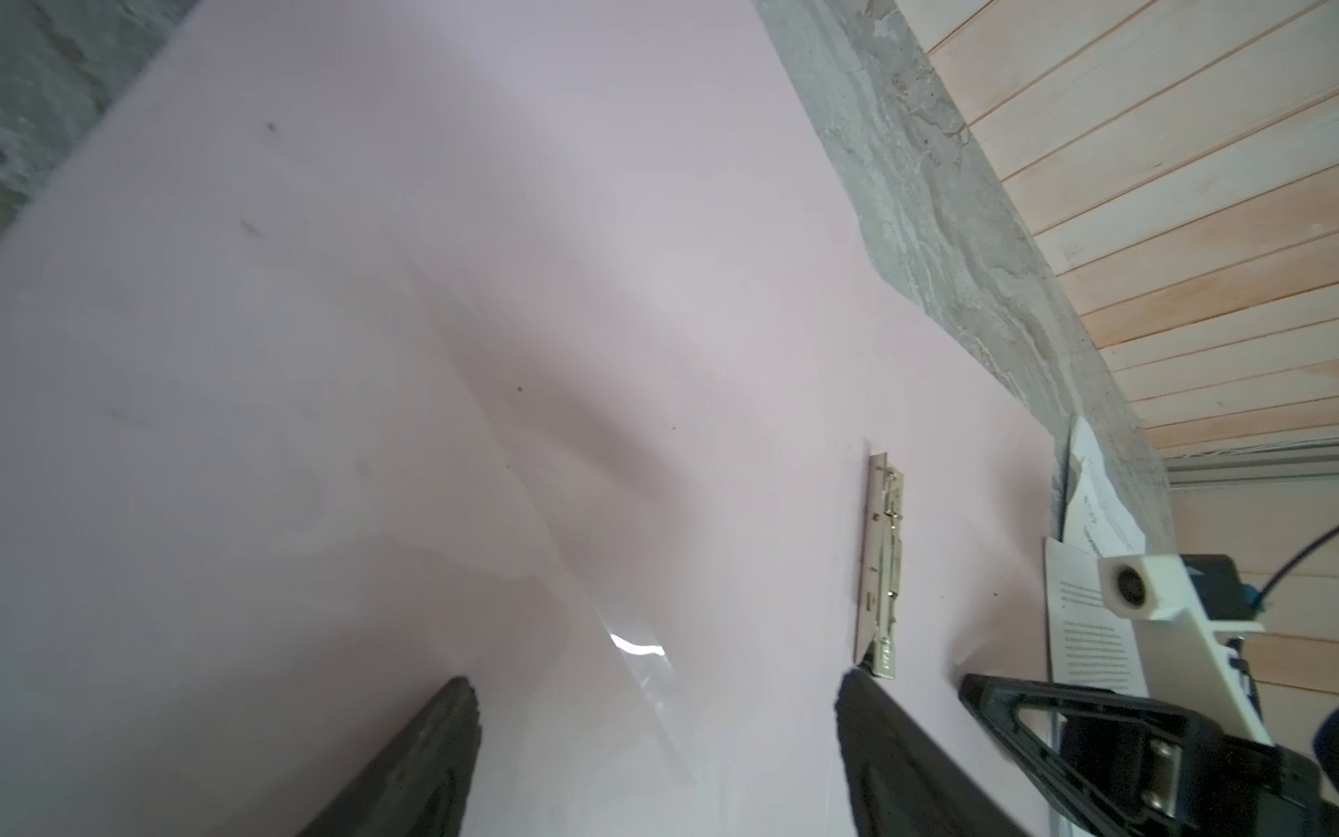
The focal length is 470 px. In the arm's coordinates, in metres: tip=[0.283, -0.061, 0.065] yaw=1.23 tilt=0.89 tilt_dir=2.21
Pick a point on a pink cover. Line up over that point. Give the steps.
Pink cover: pixel (467, 358)
Where the gripper would land: (551, 658)
Offset right in the picture ~ -0.031 m
Offset up in the picture ~ 0.078 m
Picture right, in the arm's axes = (cos(yaw), sin(yaw)) = (cos(1.23), sin(1.23)) = (0.334, 0.942)
Picture up, in the arm's axes = (-sin(yaw), cos(yaw)) = (-0.942, 0.334)
Move = offset right * picture right + offset up * picture up = -0.031 * (0.334, 0.942) + 0.078 * (-0.942, 0.334) = (-0.084, -0.003) m
Goal = tip + move = (0.283, -0.061) + (-0.084, -0.003) = (0.199, -0.064) m
Distance to move = sqrt((-0.084)**2 + (-0.003)**2) = 0.084 m
Already lined up (within 0.02 m)? 0.084 >= 0.02, so no
